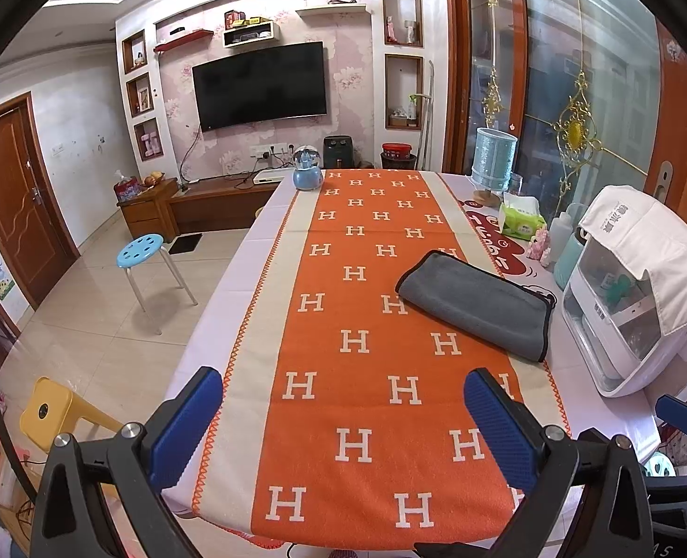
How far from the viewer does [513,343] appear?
411 mm

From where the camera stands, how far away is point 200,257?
2.041 metres

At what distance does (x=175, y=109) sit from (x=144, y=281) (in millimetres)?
1561

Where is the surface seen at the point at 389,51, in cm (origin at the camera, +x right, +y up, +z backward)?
(34.6, 170.4, -163.3)

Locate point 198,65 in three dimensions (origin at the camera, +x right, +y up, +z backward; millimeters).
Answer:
(-1190, 1791, -1677)

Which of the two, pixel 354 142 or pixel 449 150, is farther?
pixel 354 142

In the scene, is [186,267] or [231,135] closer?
[186,267]

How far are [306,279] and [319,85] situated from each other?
1.983m

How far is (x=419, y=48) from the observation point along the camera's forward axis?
1596 millimetres

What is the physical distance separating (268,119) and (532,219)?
2125 millimetres

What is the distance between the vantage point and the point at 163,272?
192.4 cm

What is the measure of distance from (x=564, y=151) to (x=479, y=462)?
85.8cm

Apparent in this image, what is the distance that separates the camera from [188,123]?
2.044 m

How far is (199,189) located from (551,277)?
253.0cm

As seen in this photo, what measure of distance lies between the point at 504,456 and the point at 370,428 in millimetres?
303

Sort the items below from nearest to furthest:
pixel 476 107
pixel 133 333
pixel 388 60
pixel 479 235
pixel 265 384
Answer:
pixel 265 384, pixel 479 235, pixel 476 107, pixel 133 333, pixel 388 60

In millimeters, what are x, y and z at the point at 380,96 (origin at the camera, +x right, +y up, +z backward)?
(290, 1402, -1882)

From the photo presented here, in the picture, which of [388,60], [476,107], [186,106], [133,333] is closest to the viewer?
[476,107]

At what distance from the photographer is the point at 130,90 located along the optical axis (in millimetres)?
1689

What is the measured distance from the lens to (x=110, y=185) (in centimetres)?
256.0

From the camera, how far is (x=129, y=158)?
8.485 feet

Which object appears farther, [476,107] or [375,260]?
[476,107]

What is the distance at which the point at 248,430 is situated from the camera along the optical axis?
1.105 feet
